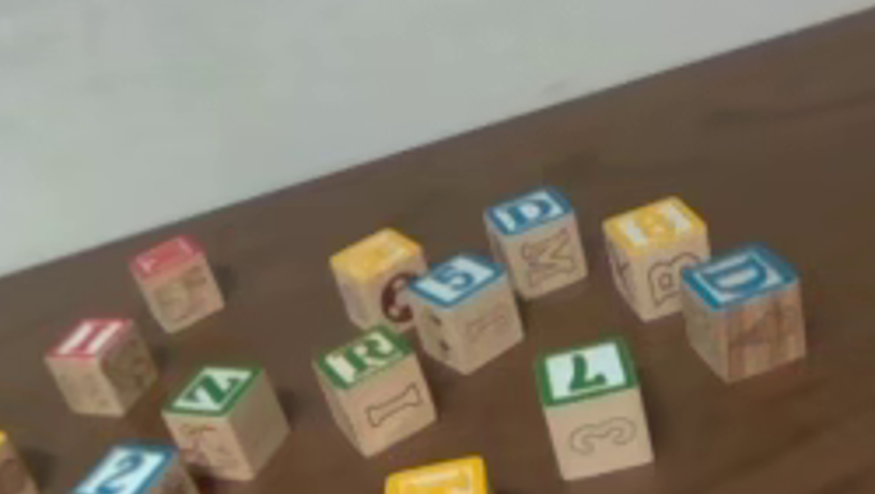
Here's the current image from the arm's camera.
1. Find the true width of the blue-lettered wooden cube located at (x=743, y=285). Reply in plain English.
The blue-lettered wooden cube located at (x=743, y=285) measures 1.5 inches across.
2. Looking at this photo, what's the depth of the blue-lettered wooden cube located at (x=743, y=285)? Reply in plain English.
The blue-lettered wooden cube located at (x=743, y=285) sits 14.6 inches from the camera.
